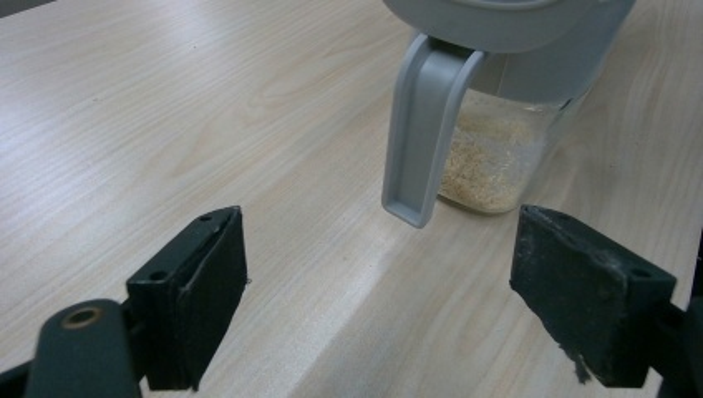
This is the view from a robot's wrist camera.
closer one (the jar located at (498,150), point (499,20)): point (499,20)
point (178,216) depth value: 7 inches
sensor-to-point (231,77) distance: 11 inches
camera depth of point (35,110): 10 inches
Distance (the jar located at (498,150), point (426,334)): 3 inches
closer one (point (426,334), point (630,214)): point (426,334)
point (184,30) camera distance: 13 inches
